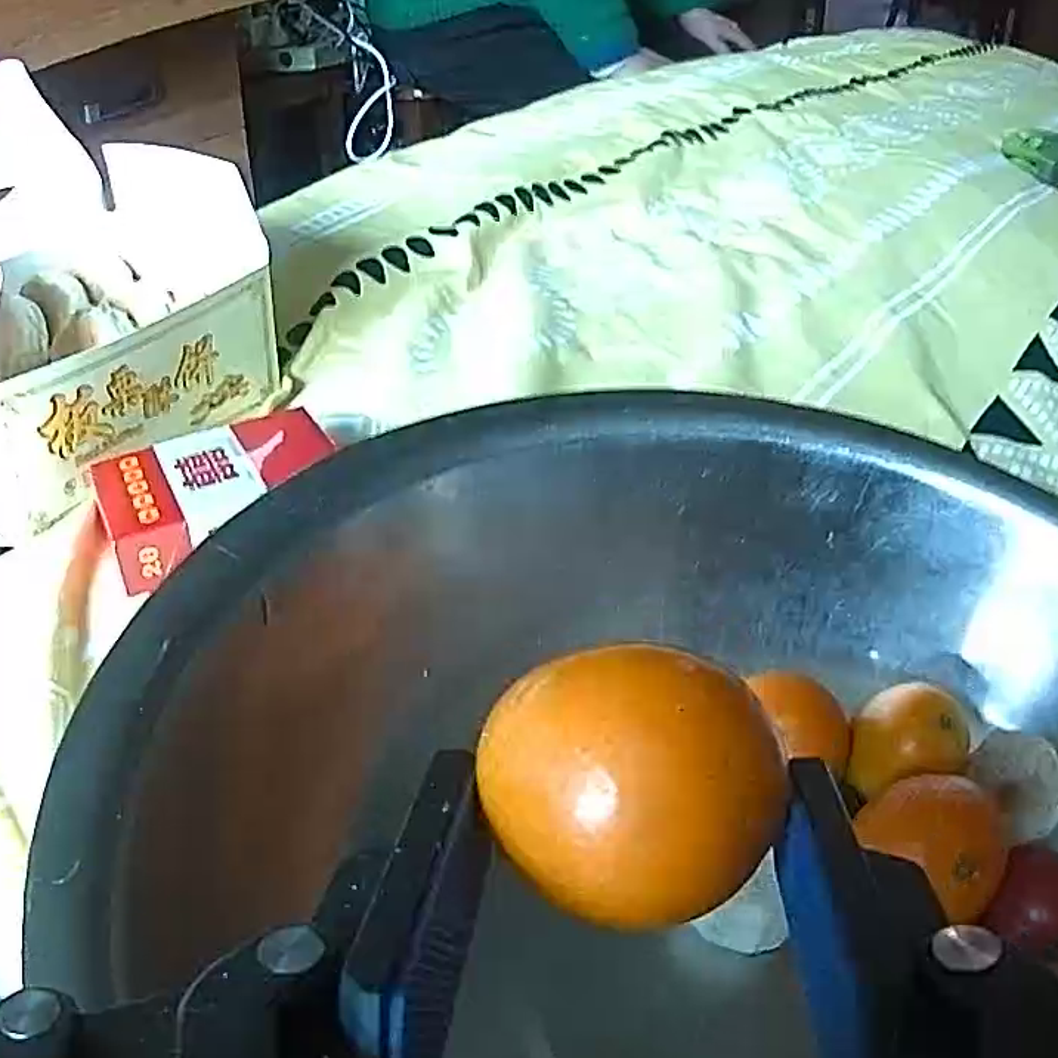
1. Seen from the camera, does reaching the red packet at (201,491) from its right put the hand between the smooth orange at (633,782) and the red packet at (201,491)?
yes
2. If an editor dragged the two together until they overlapped, respecting occlusion by depth, which of the smooth orange at (633,782) or the red packet at (201,491) would get covered?
the red packet
3. Which has less clearance from the photo's bottom edge, the red packet at (201,491) or the smooth orange at (633,782)?
the smooth orange
4. Suppose I mirror this picture across its horizontal axis. Would the steel basin at (290,602) then appear on the right or left?
left
5. If they were matching objects, which would take up more pixels in this wrist-camera shot, the smooth orange at (633,782) or the red packet at (201,491)?
the smooth orange
6. Which way should the wrist shift in the image, left or right, to go from hovering above the smooth orange at (633,782) to hovering above the red packet at (201,491)?
left
